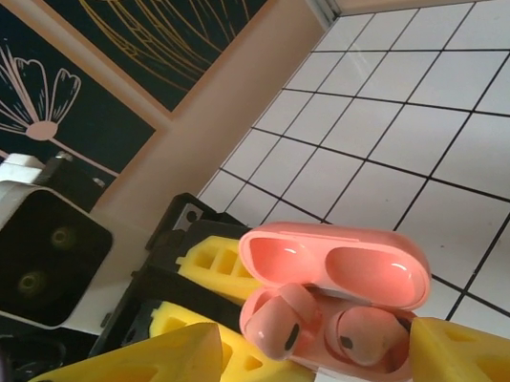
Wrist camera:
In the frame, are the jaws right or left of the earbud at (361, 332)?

left

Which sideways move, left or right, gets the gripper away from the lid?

left

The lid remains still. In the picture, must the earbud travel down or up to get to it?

up

